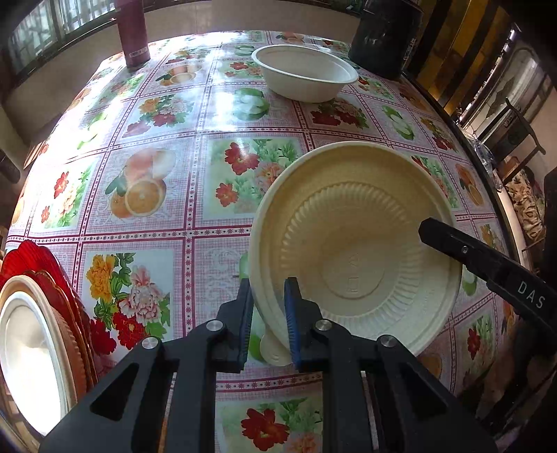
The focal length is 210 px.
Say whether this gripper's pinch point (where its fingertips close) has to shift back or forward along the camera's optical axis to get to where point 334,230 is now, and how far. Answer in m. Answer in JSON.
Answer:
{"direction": "forward", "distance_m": 0.021}

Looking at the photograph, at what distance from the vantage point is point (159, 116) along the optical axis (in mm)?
234

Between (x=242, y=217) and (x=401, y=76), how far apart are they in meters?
0.642

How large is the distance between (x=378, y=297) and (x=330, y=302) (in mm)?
39

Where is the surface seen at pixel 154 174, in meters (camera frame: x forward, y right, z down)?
(0.195, -0.117, -0.056)

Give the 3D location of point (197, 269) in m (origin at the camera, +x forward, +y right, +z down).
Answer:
(0.161, -0.055, 0.032)

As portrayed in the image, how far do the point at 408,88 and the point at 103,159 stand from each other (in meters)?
0.664

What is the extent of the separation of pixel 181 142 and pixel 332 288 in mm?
212

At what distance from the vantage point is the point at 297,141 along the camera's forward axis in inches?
8.93

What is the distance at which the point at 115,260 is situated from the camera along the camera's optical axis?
0.510 feet

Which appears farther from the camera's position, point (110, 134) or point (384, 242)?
point (110, 134)

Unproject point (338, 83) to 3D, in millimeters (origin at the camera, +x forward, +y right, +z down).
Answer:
(205, 85, -174)

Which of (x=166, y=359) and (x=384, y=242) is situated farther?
(x=384, y=242)

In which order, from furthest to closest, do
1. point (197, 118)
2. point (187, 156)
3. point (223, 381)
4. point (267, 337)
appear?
point (197, 118) → point (187, 156) → point (223, 381) → point (267, 337)

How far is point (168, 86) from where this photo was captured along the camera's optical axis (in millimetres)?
270

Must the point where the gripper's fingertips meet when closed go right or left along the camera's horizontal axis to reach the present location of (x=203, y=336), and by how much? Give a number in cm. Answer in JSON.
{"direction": "left", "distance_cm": 2.4}

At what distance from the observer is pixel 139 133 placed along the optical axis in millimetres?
219

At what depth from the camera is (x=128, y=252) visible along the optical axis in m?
0.160

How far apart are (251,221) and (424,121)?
16.27 inches

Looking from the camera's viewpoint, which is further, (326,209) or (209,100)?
(209,100)

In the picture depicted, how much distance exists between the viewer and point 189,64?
31.0 cm

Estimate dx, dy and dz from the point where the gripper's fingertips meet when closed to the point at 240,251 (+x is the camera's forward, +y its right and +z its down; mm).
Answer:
(40, -22, -17)

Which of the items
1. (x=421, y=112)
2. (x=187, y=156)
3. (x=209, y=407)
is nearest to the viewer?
(x=209, y=407)

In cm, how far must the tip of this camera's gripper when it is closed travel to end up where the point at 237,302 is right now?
3.7

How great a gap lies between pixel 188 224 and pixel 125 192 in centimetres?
8.5

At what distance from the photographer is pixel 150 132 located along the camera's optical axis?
22.0cm

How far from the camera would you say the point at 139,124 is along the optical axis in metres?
0.227
